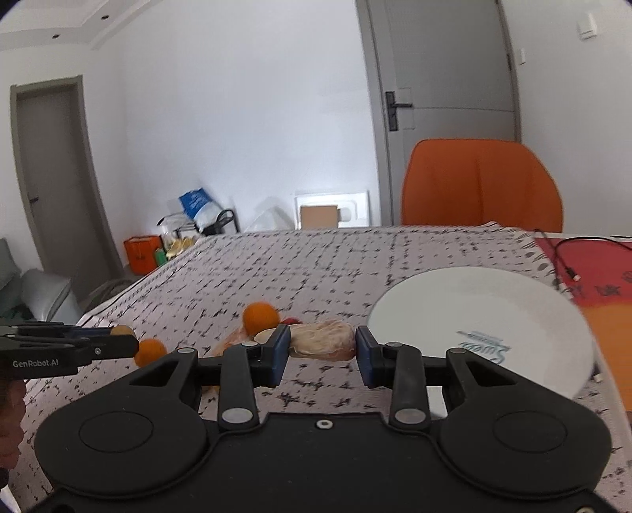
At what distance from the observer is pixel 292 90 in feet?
5.178

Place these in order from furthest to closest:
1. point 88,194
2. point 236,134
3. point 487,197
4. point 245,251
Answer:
point 88,194, point 236,134, point 487,197, point 245,251

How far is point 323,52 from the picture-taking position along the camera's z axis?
1427 mm

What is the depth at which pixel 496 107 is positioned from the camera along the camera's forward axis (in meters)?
1.311

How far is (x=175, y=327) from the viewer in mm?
332

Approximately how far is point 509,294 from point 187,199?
2011 millimetres

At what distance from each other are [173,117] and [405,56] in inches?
65.31

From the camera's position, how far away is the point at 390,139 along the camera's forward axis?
1.569m

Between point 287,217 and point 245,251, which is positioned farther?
point 287,217

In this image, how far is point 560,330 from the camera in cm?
20.2

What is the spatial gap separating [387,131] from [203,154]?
127.7cm

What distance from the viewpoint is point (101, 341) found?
15.8 cm

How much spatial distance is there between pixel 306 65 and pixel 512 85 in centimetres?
123.3

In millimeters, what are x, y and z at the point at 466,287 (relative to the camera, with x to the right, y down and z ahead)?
(153, 29, 293)

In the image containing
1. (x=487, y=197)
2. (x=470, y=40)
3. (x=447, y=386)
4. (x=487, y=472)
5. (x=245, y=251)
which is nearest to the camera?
(x=487, y=472)

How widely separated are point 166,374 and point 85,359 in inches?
5.00

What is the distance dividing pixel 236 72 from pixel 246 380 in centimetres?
204.6

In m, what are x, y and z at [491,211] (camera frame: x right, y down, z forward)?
(0.462, -0.136, 0.717)

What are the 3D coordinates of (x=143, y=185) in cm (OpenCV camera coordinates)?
(-156.1, -64.8, 213.6)

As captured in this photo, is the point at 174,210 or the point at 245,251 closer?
the point at 245,251

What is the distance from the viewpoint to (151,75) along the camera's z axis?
66.25 inches

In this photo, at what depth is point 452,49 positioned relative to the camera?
48.48 inches

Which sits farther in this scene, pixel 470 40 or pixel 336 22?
pixel 336 22
